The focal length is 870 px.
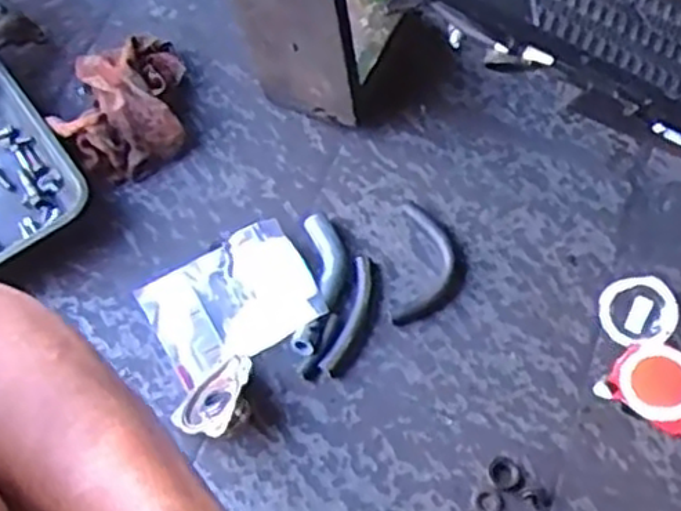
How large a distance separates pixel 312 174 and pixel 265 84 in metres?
0.108

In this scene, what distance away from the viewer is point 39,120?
2.852 ft

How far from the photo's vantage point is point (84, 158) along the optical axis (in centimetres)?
85.0

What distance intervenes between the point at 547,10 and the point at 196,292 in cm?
41.7

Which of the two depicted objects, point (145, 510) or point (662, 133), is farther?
point (662, 133)

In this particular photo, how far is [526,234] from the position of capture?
858 millimetres

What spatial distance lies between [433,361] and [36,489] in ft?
1.660

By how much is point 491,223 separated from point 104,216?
385 millimetres

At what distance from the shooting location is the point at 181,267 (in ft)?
2.676

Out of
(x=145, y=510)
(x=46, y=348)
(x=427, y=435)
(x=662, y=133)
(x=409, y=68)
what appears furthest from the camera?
(x=409, y=68)

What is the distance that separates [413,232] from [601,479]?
280 millimetres

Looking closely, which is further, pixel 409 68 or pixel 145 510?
pixel 409 68

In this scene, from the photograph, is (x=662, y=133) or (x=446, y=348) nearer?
(x=662, y=133)

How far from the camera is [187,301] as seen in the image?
804 mm

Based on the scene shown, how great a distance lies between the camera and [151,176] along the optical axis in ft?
2.834

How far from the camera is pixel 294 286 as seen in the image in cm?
80.0

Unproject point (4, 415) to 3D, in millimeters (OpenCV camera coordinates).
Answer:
(-134, 64, 346)

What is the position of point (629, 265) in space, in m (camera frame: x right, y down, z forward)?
(0.277, 0.010, 0.841)

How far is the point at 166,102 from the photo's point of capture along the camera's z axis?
2.815 ft

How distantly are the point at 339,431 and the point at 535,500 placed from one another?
17.7 cm

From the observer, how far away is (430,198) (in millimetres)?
865

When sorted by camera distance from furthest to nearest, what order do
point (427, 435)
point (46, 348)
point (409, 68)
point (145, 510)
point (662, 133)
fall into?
point (409, 68) → point (427, 435) → point (662, 133) → point (46, 348) → point (145, 510)

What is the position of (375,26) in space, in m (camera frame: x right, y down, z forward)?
(0.036, -0.240, 0.912)
